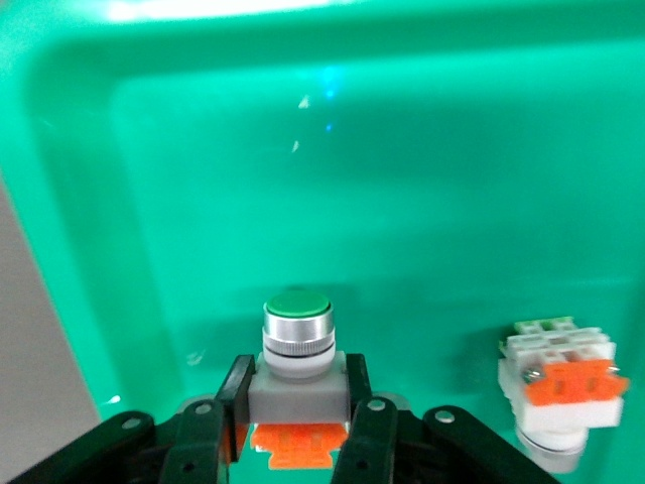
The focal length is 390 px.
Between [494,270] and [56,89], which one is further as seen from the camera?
[494,270]

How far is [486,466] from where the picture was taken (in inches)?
3.52

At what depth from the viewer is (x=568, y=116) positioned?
138 millimetres

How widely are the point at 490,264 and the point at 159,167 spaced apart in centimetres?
13.9

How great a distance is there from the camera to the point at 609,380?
0.149m

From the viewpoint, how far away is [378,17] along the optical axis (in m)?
0.114

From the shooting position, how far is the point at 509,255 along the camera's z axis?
160 mm

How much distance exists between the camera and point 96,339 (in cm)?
15.0

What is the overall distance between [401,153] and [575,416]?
0.127 meters

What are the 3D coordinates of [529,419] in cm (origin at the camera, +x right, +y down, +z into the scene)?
(8.4, 7.1, 15.9)

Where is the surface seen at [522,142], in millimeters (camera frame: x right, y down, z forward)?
(72, -38, 142)

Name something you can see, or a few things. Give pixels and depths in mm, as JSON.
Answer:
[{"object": "green-capped button", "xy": [297, 348], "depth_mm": 141}]

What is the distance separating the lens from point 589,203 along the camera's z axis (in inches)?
5.91

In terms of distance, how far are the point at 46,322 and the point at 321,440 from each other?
0.141 m

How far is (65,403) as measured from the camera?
0.671 feet

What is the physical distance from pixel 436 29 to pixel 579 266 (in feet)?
0.368

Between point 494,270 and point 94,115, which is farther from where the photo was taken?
point 494,270

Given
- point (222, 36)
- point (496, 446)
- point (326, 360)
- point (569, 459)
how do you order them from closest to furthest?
point (496, 446) < point (222, 36) < point (326, 360) < point (569, 459)
